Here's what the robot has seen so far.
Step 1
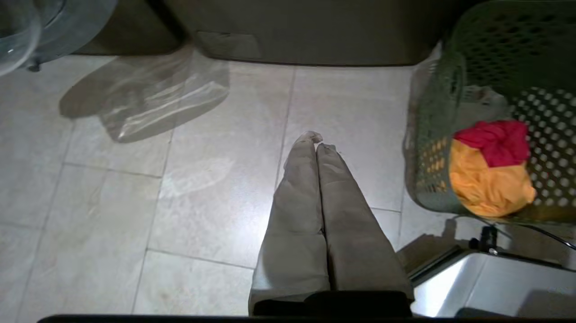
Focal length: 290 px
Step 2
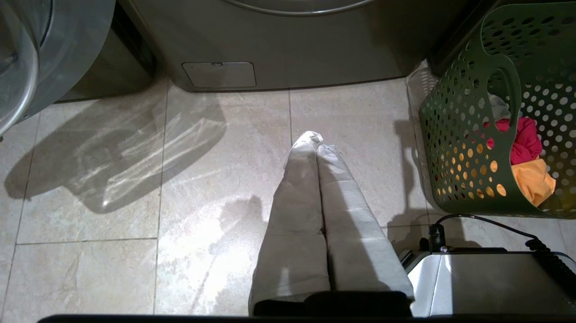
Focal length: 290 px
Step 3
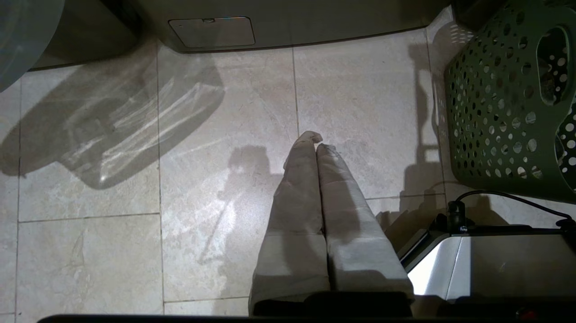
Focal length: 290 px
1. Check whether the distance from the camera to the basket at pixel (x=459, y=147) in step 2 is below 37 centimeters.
no
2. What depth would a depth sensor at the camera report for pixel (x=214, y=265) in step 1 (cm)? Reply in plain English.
Pixel (x=214, y=265) in step 1 sits about 78 centimeters away.
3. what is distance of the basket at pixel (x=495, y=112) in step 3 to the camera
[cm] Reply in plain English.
It's 49 centimeters away.
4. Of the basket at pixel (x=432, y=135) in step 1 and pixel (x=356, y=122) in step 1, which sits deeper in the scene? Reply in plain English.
Pixel (x=356, y=122) in step 1, I'd say.
